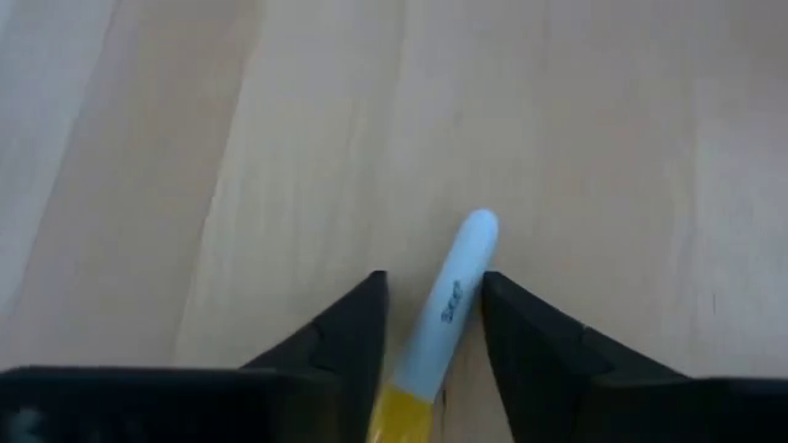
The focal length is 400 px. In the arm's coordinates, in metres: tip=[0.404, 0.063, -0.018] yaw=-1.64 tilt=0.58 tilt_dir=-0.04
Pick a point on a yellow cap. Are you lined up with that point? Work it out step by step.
Yellow cap: pixel (400, 420)
Spot straight below the gripper: (434, 295)
Error right in the picture ≈ -0.009 m
Error up in the picture ≈ -0.028 m
Picture right, in the arm's axes = (cos(yaw), sin(yaw)) = (cos(-1.64), sin(-1.64)) = (-0.069, -0.998)
Picture up, in the arm's axes = (-sin(yaw), cos(yaw)) = (0.998, -0.069)
Move = error right × picture right + error up × picture up = -0.009 × (-0.069, -0.998) + (-0.028) × (0.998, -0.069) = (-0.027, 0.011) m
New position = tip + move = (0.404, 0.063) + (-0.027, 0.011) = (0.377, 0.074) m
Distance to move = √((-0.027)² + 0.011²) = 0.029 m
Lined up (within 0.02 m)? 0.029 ≥ 0.02, so no
